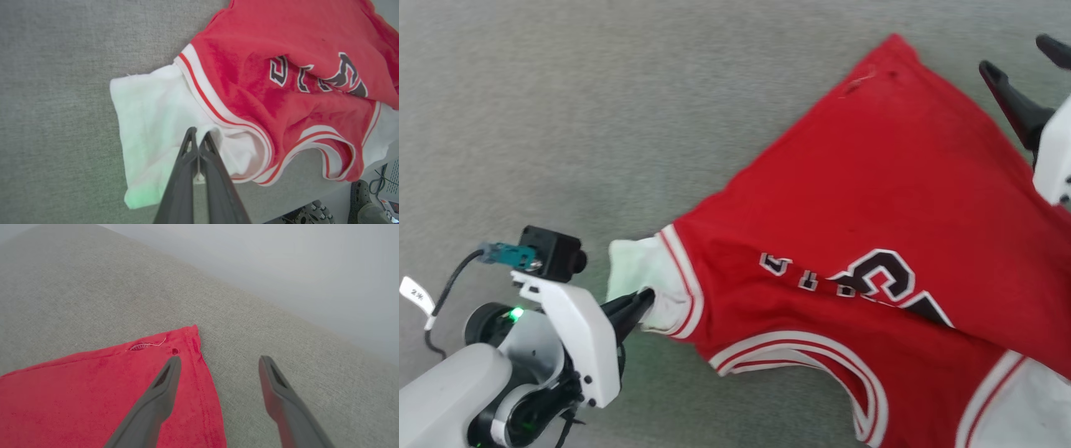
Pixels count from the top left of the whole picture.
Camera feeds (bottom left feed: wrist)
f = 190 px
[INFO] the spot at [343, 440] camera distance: 146 mm
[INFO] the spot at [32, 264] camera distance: 373 mm
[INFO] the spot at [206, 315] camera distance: 246 mm
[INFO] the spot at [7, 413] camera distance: 189 mm
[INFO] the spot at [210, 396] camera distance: 181 mm
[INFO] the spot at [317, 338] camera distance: 212 mm
